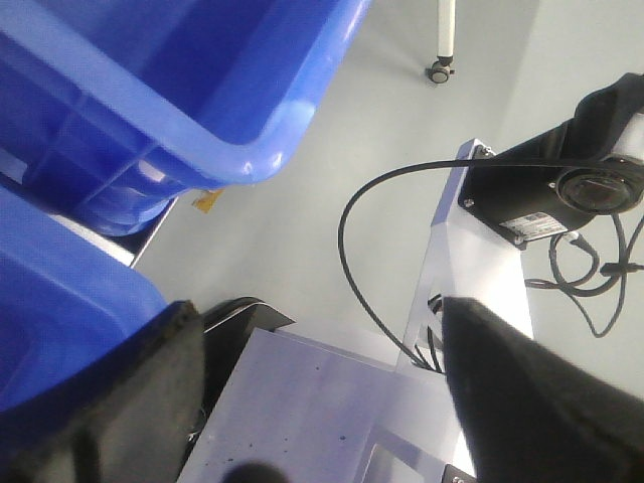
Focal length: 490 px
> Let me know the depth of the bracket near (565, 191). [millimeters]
430
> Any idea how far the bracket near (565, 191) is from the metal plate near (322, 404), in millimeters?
450
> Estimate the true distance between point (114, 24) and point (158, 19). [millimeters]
32
